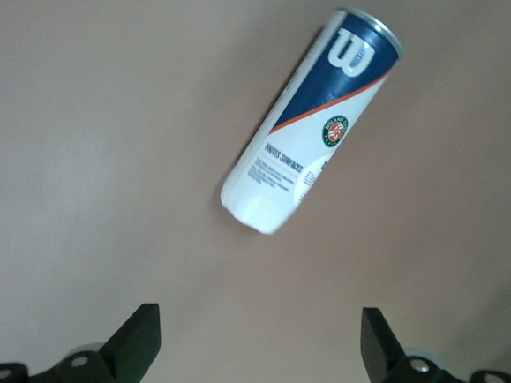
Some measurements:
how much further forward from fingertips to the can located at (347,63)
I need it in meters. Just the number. 0.142
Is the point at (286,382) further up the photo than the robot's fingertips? no
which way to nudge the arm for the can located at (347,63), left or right right
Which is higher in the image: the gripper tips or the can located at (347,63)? the can located at (347,63)
